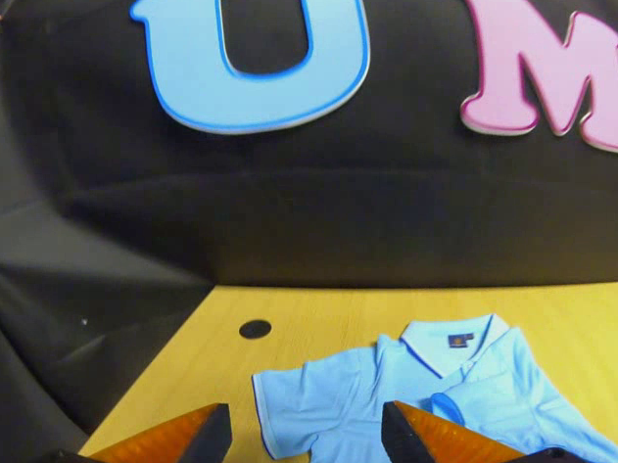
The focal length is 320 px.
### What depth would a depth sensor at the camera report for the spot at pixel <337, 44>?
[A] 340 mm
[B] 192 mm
A

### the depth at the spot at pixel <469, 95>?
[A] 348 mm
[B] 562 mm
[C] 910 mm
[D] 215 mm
A

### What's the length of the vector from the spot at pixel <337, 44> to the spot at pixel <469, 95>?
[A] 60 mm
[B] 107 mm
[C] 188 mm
C

